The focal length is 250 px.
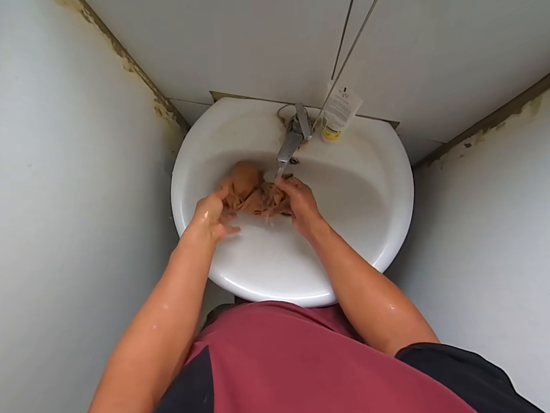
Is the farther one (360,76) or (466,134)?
(360,76)

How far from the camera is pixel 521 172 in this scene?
1.132 feet

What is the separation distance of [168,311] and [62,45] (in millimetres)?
391

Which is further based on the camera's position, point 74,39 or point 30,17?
point 74,39

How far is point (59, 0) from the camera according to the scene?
1.040 ft

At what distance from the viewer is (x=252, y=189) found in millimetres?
547

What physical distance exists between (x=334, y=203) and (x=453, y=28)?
358 mm

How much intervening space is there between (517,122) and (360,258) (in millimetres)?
292

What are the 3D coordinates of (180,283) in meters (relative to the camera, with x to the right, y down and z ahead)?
(-0.133, 0.107, 0.348)

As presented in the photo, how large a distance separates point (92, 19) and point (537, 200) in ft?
2.207

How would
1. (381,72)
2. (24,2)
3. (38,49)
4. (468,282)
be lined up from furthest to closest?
(381,72) > (468,282) > (38,49) > (24,2)

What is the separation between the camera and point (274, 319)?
0.324 m

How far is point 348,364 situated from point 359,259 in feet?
0.713

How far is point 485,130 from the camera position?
1.330 ft

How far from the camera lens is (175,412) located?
0.214m

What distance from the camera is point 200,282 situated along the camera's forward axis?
37.1cm

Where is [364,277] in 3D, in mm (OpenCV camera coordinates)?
(136, 109, 377)

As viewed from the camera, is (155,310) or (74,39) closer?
(155,310)

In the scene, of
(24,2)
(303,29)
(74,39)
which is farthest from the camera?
(303,29)

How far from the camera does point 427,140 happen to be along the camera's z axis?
1.766 feet

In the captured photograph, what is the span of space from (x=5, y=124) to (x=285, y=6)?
0.495m

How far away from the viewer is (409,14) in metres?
0.480

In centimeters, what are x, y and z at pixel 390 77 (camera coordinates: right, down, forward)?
(25.4, -28.2, 54.3)
